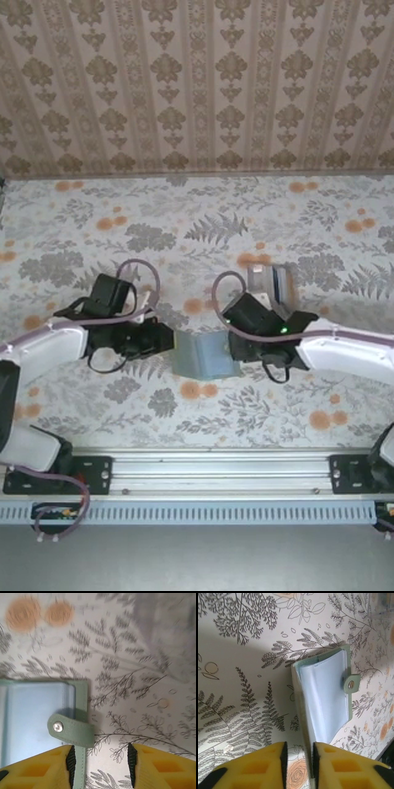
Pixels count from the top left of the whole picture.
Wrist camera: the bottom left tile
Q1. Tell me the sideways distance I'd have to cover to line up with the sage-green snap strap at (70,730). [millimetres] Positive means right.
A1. -27

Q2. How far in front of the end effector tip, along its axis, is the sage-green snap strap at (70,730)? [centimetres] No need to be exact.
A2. 4

